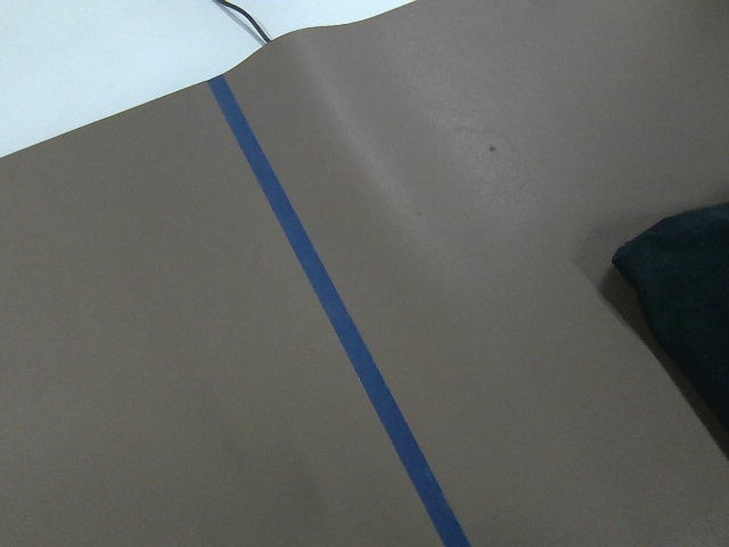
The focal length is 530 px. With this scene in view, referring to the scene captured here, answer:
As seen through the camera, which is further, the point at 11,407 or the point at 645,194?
the point at 645,194

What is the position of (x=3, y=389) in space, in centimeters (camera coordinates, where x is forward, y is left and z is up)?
(24.5, 16.8, -5.2)

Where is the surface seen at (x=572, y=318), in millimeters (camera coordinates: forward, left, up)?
(264, -103, -21)

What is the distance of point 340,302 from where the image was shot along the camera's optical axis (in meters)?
0.264

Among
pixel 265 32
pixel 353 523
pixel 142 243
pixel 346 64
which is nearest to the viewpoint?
pixel 353 523

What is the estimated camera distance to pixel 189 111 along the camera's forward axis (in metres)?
0.303

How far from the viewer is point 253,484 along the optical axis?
23.3cm

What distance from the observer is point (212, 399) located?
24.6 cm

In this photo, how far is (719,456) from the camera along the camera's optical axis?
241 millimetres

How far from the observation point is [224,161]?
0.958 ft

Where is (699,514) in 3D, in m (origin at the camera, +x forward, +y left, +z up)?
(0.232, -0.148, -0.105)

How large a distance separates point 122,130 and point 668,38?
1.102 feet

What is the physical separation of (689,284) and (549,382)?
3.62 inches

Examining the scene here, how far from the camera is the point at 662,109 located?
0.312 m

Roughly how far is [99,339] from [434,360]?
0.162 metres

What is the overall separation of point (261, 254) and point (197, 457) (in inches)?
3.98

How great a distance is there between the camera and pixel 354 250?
0.275 meters

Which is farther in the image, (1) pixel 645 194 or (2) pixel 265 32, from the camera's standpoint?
(2) pixel 265 32

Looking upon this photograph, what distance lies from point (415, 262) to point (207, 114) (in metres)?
0.147

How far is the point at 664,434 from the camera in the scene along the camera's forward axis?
9.63 inches

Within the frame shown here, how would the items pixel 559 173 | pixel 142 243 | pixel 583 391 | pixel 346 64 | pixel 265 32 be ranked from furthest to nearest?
1. pixel 265 32
2. pixel 346 64
3. pixel 559 173
4. pixel 142 243
5. pixel 583 391

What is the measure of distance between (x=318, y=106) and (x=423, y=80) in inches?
2.56

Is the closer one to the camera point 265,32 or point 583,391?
point 583,391
